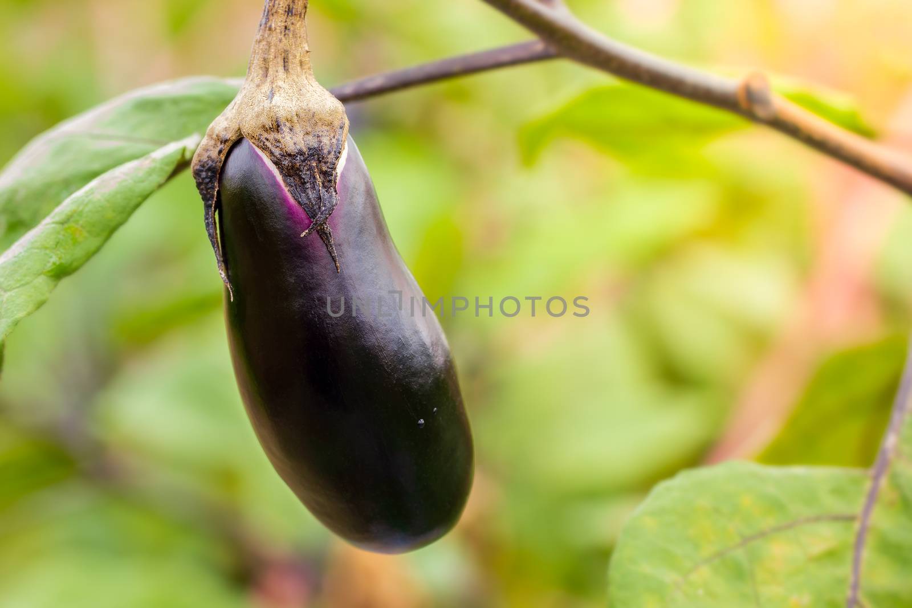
Looking through the camera, the thin twig located at 443,69 is about 38.3 cm away.
The distance between the camera and the green leaf located at 665,125 comes out to 49.2 cm.
A gripper closing on the thin twig located at 443,69 needs an opening of about 0.6 cm.
For the eggplant located at 343,364, the width is 5.3 cm.
From where the picture was taken, the eggplant located at 343,364 is about 32.8 cm away.
